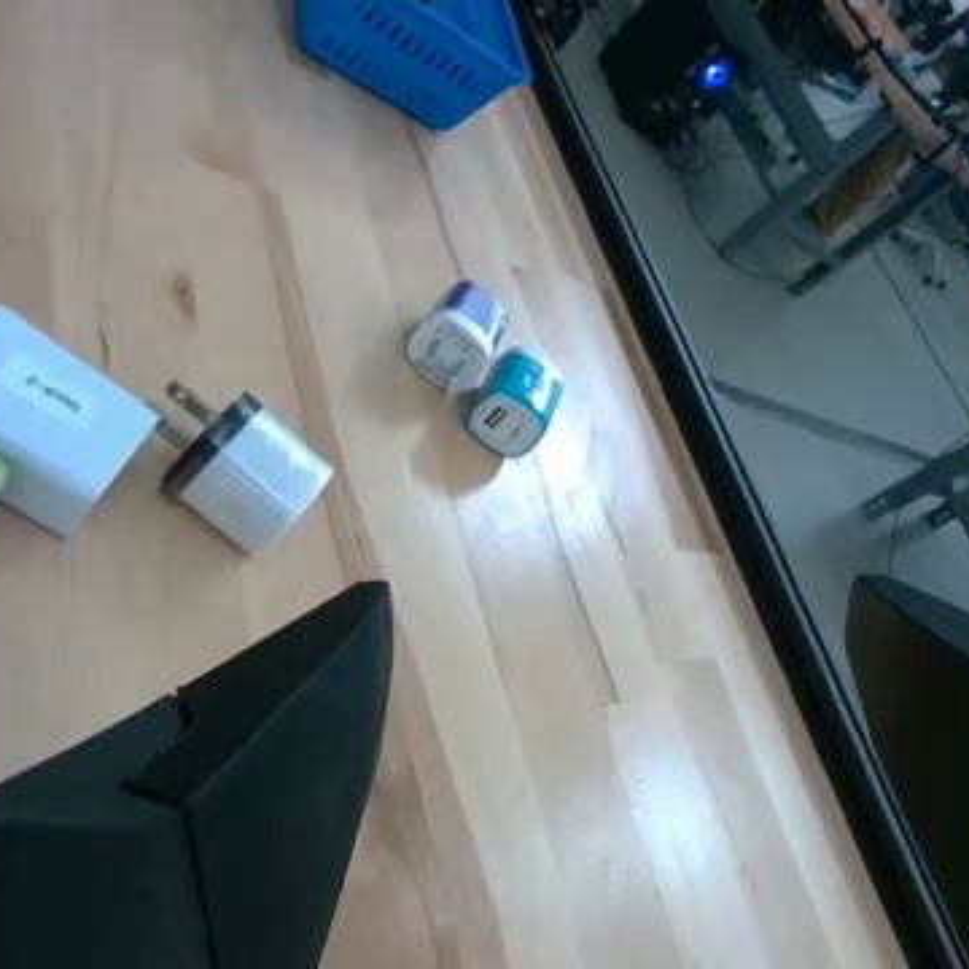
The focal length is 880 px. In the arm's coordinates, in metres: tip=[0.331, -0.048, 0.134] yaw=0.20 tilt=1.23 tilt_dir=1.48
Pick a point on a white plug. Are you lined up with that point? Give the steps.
White plug: pixel (251, 475)
Where the gripper would land if lowered vertically: (187, 925)
Gap right in the image: about -0.025 m (measured in the arm's xy plane; from this camera angle, the point appears right of the landing spot)
Gap up in the image: about 0.101 m
Image right, in the arm's axes = (cos(yaw), sin(yaw)) = (cos(0.20), sin(0.20)) = (0.980, 0.199)
Image up, in the arm's axes = (-sin(yaw), cos(yaw)) = (-0.199, 0.980)
Move = gap right * image right + gap up * image up = -0.025 * (0.980, 0.199) + 0.101 * (-0.199, 0.980) = (-0.045, 0.094) m
Target = tip + move = (0.331, -0.048) + (-0.045, 0.094) = (0.286, 0.046) m
Distance to move = sqrt((-0.045)^2 + 0.094^2) = 0.104 m
Lined up (within 0.02 m)? 0.104 >= 0.02, so no
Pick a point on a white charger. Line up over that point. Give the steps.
White charger: pixel (65, 426)
Where the gripper would land if lowered vertically: (187, 925)
Gap right in the image: about -0.070 m
Gap up in the image: about 0.092 m
Image right, in the arm's axes = (cos(yaw), sin(yaw)) = (cos(0.20), sin(0.20)) = (0.980, 0.199)
Image up, in the arm's axes = (-sin(yaw), cos(yaw)) = (-0.199, 0.980)
Move = gap right * image right + gap up * image up = -0.070 * (0.980, 0.199) + 0.092 * (-0.199, 0.980) = (-0.087, 0.076) m
Target = tip + move = (0.331, -0.048) + (-0.087, 0.076) = (0.244, 0.028) m
Distance to move = sqrt((-0.087)^2 + 0.076^2) = 0.116 m
Lined up to begin with (within 0.02 m)? 0.116 >= 0.02, so no
